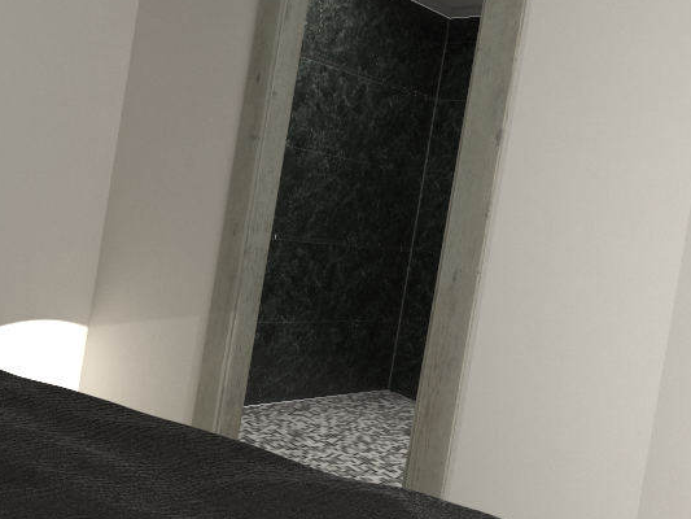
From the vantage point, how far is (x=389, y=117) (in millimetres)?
7909

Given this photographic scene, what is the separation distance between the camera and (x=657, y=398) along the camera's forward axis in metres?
3.85

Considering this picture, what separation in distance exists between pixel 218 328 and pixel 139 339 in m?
0.60

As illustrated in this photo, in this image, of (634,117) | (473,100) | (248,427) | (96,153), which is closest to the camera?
(634,117)

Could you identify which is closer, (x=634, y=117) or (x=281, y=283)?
(x=634, y=117)

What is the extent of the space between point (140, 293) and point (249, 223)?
2.73 ft

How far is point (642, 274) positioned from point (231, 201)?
209cm

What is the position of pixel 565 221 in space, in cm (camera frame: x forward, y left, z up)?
(407, -80, 14)

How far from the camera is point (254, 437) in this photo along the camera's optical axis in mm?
6325

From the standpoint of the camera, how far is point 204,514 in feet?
7.05

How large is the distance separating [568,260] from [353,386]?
4.21 metres

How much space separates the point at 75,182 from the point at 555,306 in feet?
8.88

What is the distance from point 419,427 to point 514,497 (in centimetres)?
48

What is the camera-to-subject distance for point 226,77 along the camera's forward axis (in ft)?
17.6

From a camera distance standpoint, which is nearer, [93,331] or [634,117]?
[634,117]

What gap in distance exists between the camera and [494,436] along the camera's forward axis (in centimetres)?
420

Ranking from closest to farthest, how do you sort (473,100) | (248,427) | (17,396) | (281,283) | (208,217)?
1. (17,396)
2. (473,100)
3. (208,217)
4. (248,427)
5. (281,283)

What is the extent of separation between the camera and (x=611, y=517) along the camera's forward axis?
3.93 m

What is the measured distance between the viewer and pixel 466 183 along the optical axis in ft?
14.2

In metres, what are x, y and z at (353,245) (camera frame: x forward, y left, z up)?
(7.81, -0.06, 0.09)

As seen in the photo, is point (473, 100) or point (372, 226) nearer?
point (473, 100)

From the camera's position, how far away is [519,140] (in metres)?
4.19

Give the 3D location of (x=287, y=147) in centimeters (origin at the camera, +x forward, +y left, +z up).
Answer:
(704, 35, 69)
